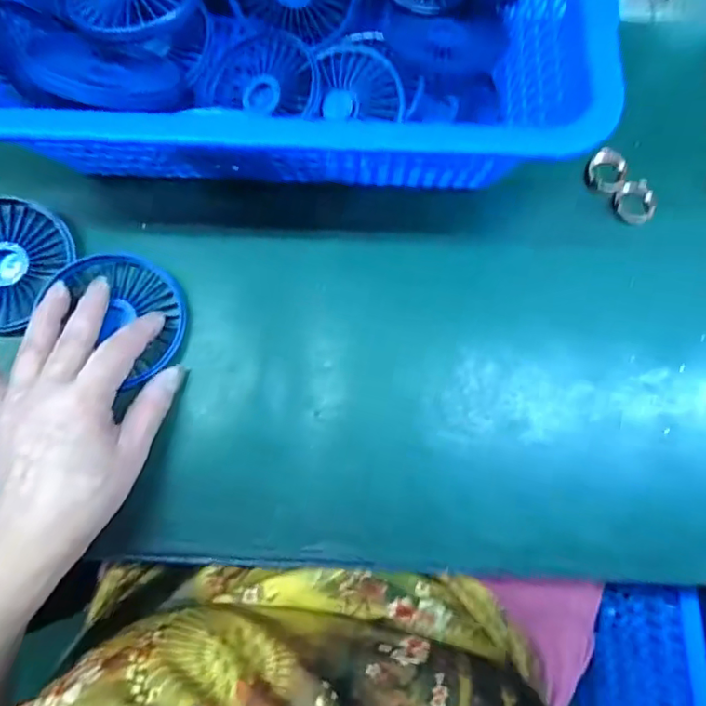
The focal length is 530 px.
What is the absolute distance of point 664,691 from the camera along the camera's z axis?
2.430 feet

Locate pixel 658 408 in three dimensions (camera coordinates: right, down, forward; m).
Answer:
(0.199, 0.036, 0.342)

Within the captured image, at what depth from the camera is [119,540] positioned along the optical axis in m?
0.331

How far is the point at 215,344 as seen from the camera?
1.183 ft

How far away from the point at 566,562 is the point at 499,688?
0.088m

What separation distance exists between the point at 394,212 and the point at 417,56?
11.6 cm

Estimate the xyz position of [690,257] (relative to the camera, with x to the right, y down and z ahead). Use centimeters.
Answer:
(23.3, -6.6, 35.2)

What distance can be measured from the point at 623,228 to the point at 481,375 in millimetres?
148

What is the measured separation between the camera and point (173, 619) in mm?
280

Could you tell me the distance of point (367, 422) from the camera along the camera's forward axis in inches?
13.72

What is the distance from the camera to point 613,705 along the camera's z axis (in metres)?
0.849

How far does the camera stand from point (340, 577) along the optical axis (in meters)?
0.373

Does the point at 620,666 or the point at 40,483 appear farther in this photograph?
the point at 620,666

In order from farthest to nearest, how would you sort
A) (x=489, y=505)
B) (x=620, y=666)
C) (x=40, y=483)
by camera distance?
(x=620, y=666)
(x=489, y=505)
(x=40, y=483)

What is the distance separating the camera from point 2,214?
0.361 metres

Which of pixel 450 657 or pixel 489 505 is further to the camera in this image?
pixel 489 505

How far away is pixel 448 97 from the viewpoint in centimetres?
36.6

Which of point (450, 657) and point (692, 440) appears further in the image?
point (692, 440)

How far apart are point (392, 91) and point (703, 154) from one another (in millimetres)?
232

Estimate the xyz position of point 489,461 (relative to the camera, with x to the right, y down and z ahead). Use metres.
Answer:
(0.087, 0.068, 0.339)

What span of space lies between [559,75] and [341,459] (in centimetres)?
26.8

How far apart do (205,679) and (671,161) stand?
16.84 inches

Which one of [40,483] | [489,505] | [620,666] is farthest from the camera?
[620,666]
